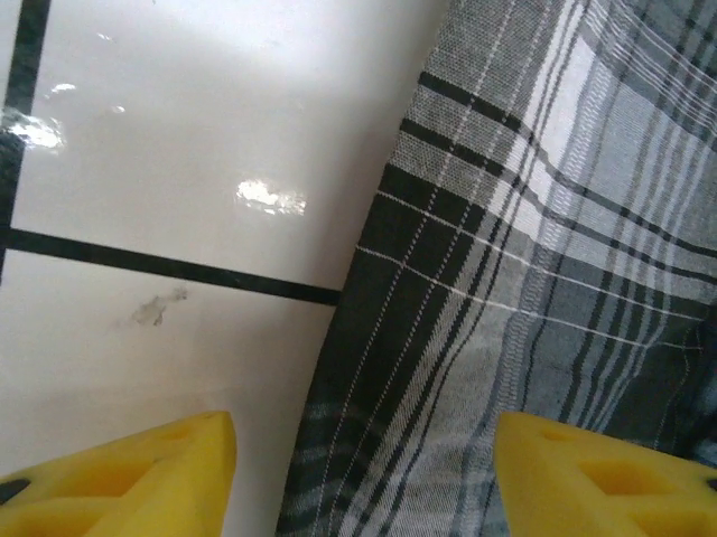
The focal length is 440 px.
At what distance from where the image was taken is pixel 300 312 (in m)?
0.104

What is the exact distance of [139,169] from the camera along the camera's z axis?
85 mm

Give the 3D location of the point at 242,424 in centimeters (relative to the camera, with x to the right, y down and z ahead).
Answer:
(-2.7, 3.6, 10.4)

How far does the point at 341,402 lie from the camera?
9.6cm

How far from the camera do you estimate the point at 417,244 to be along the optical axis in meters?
0.088

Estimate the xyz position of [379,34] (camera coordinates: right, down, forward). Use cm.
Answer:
(0.5, -5.2, 9.7)

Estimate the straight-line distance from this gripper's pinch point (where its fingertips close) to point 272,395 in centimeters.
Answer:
2.5

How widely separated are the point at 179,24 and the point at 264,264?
0.162ft

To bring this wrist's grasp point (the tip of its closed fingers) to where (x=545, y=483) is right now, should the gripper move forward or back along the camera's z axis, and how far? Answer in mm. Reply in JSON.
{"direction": "back", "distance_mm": 23}

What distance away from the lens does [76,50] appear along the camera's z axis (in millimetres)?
78

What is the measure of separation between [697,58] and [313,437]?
5.68 inches

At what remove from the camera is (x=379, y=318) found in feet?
0.301

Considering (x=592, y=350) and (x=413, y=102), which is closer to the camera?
(x=413, y=102)

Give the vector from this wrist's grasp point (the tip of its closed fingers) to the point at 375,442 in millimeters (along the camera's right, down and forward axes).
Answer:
(3, 4, 5)

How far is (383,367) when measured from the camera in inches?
3.71

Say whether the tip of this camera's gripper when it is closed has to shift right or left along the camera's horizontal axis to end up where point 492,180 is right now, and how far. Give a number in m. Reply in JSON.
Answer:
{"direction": "right", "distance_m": 0.025}

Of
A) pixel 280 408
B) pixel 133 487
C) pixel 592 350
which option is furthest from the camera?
pixel 592 350

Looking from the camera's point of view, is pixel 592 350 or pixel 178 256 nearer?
pixel 178 256

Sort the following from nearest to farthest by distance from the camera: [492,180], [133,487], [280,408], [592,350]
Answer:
1. [133,487]
2. [492,180]
3. [280,408]
4. [592,350]

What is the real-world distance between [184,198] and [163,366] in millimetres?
36

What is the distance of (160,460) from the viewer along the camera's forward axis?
70 millimetres

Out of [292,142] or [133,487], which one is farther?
[292,142]

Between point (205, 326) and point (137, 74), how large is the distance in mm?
51

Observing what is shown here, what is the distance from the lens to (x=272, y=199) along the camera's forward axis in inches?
3.77

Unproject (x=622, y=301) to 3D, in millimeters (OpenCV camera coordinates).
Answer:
(83, 9, 137)

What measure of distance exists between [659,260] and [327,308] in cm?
11.0

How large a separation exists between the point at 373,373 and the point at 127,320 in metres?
0.052
